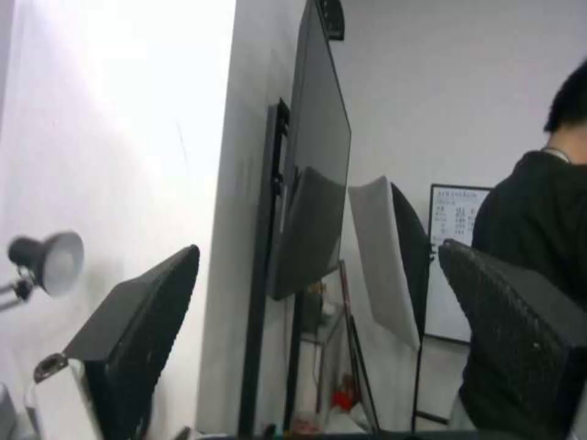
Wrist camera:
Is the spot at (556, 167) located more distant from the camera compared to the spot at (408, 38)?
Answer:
no
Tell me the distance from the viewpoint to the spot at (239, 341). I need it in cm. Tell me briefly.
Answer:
It's about 98.7 centimeters away.
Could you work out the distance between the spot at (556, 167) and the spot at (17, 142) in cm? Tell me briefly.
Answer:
163.6 centimeters or so.
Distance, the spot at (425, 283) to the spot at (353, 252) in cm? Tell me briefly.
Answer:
It's about 129.7 centimeters.
